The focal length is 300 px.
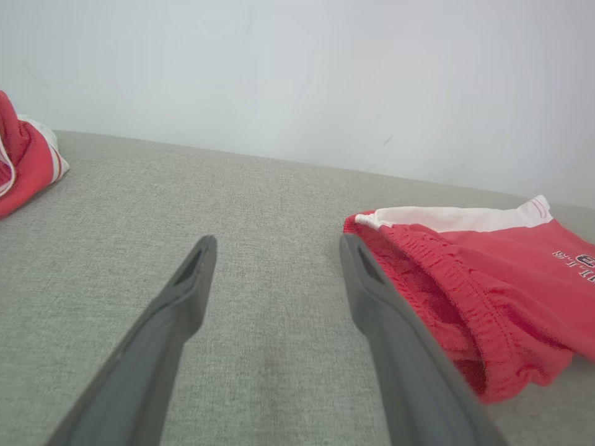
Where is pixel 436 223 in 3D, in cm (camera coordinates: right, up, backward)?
(12.0, -0.1, -26.7)

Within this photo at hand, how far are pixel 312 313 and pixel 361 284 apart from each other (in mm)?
113

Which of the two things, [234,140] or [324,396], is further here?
[234,140]

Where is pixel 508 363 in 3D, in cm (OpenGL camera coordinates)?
(10.7, -7.1, -15.2)

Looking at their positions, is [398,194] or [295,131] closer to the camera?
[398,194]

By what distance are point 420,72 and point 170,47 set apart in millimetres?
391

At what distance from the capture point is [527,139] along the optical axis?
0.584 m

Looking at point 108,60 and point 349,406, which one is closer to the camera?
point 349,406

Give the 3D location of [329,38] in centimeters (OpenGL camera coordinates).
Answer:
(4.7, 27.4, -45.8)

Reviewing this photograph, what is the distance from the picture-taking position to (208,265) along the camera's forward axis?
0.311 ft

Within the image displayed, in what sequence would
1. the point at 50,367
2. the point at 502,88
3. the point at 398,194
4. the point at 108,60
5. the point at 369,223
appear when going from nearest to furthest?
the point at 50,367 < the point at 369,223 < the point at 398,194 < the point at 108,60 < the point at 502,88

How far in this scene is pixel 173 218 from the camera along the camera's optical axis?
0.234 metres

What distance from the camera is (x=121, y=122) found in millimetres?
491

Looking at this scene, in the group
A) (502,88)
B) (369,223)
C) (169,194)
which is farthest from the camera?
(502,88)

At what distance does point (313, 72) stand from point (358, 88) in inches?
3.08

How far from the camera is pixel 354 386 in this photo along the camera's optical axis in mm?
162

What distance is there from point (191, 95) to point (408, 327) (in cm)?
50.8

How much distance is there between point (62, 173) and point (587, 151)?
34.03 inches

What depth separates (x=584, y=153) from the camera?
61.2cm

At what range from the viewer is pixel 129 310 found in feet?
0.540

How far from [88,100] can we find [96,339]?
47.3 cm

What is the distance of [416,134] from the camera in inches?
21.94

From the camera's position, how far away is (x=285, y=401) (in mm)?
148
